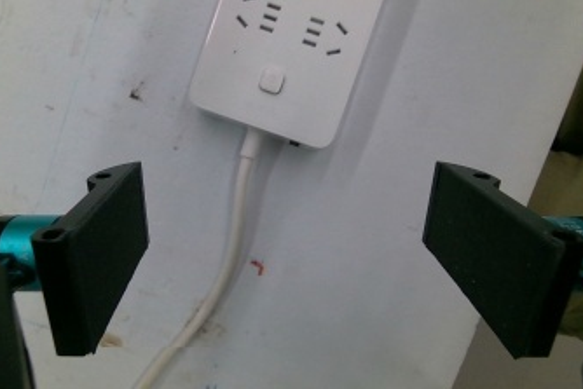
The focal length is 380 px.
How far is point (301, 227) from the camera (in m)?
0.243
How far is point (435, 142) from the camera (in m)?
0.236
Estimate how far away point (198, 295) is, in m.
0.249
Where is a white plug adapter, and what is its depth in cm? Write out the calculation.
Position in the image: (295, 16)
Opposite edges: (217, 13), (360, 62)
Apparent span = sqrt((360 - 217)^2 + (62 - 13)^2) = 151 px
Real span ≈ 8.4 cm
Distance from the camera = focal length * real span / apparent span = 380 * 8.4 / 151 = 21.1 cm
